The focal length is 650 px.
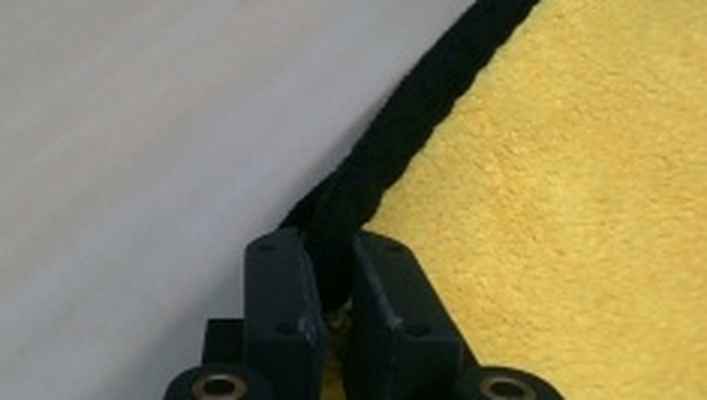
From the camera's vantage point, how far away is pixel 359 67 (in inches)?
6.93

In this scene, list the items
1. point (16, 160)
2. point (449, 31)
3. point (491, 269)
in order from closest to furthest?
point (491, 269)
point (16, 160)
point (449, 31)

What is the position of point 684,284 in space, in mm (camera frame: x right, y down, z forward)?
(61, 16, 131)

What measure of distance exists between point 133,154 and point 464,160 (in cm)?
7.7

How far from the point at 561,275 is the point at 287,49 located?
92 millimetres

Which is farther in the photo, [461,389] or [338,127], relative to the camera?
[338,127]

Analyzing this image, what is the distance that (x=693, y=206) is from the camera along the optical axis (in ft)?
0.479

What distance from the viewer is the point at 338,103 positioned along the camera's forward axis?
6.64 inches

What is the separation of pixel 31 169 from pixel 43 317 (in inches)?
1.52

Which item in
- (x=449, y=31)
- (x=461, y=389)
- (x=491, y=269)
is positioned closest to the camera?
(x=461, y=389)

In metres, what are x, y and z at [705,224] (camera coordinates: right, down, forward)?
(0.070, 0.005, 0.143)

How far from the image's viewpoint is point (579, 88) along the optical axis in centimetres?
16.6

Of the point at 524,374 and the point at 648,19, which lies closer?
the point at 524,374

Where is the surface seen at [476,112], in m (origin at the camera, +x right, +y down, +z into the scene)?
(0.027, -0.019, 0.153)

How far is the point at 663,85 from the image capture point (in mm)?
171

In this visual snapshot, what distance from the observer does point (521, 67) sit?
0.544 feet

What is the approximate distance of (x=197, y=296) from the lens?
13.6 cm

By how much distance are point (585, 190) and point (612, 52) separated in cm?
4.8

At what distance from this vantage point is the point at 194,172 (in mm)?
152

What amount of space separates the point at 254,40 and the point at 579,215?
0.094 m

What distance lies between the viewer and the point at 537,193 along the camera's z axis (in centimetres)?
14.1

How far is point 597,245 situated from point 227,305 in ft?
0.247

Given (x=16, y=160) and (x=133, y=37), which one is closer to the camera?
(x=16, y=160)
